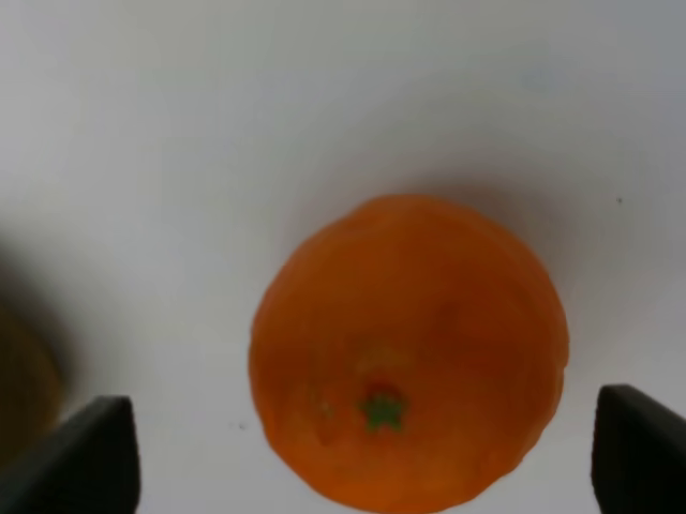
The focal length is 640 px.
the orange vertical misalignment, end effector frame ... Up: 0.3 inches
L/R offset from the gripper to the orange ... Right: 0.4 inches
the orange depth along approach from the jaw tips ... 0.6 inches
